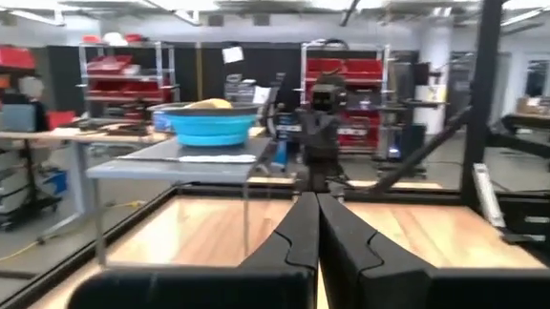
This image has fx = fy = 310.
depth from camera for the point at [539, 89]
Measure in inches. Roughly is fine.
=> It's 174 in away.
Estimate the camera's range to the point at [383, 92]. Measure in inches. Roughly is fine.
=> The depth is 161 in.
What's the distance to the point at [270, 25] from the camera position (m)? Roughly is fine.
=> I'd estimate 4.68 m.
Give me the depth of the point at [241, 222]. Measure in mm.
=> About 638 mm.
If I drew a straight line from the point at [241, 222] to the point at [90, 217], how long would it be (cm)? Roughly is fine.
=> They're about 253 cm apart.
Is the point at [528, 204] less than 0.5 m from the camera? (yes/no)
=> no
